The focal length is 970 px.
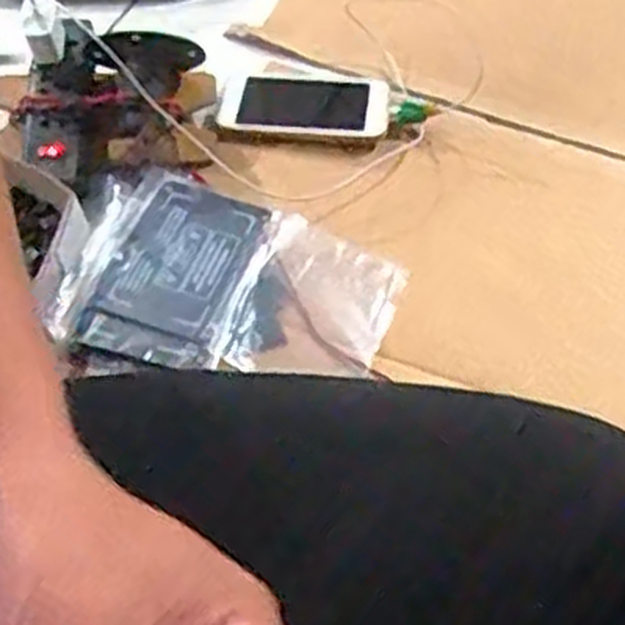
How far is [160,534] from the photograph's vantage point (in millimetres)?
297

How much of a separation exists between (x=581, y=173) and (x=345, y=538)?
1.677 feet

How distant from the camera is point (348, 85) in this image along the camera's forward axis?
3.016 feet

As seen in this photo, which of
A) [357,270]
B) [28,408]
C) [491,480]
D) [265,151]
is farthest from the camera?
[265,151]

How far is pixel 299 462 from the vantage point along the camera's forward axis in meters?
0.52

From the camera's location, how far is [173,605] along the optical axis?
0.28m

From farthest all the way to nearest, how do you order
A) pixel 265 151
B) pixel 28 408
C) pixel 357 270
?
1. pixel 265 151
2. pixel 357 270
3. pixel 28 408

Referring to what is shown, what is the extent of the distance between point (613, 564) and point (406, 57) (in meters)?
0.60

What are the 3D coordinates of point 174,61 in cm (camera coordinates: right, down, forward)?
(-12.8, -23.3, 89.9)

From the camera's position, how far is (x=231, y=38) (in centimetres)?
96.9

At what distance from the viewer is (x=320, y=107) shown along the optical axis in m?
0.91

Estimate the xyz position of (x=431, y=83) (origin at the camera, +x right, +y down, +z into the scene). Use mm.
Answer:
(116, -224, 935)

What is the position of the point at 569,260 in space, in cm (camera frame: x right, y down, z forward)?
(22.8, -4.5, 84.8)

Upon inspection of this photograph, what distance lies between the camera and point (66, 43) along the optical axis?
0.88m

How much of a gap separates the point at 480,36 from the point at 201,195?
35.1cm

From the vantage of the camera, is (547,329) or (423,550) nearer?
(423,550)

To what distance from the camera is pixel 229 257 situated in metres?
0.80

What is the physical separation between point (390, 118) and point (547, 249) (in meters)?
0.19

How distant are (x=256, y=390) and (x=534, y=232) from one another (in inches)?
16.80

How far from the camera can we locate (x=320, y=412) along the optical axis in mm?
516

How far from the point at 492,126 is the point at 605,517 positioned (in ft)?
1.68

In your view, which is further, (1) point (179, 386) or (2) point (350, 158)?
(2) point (350, 158)
